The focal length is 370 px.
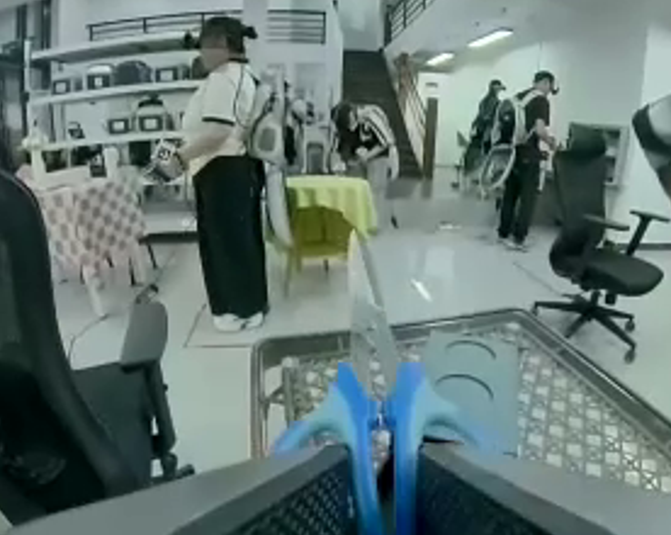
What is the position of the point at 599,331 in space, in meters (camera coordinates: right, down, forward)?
(1.540, 0.390, 1.806)

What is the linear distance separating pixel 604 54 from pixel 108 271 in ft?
17.396

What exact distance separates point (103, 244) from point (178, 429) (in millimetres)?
1305

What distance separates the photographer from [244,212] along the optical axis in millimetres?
1752

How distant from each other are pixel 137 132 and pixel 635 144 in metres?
4.852

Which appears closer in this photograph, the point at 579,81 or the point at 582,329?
the point at 582,329

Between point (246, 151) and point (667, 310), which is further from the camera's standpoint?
point (667, 310)

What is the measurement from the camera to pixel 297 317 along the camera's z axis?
2122 millimetres

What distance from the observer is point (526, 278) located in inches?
102.92

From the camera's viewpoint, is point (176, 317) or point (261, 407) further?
point (176, 317)

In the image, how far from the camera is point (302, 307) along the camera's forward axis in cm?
224.2

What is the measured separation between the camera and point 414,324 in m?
0.759

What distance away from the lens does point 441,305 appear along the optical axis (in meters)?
2.246

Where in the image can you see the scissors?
(353, 417)

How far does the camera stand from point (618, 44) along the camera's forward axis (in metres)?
2.803

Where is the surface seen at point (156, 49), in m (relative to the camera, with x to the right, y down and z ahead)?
(-1.685, -1.971, 2.973)

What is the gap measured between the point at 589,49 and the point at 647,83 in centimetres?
92.5

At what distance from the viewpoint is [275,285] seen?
253.0cm
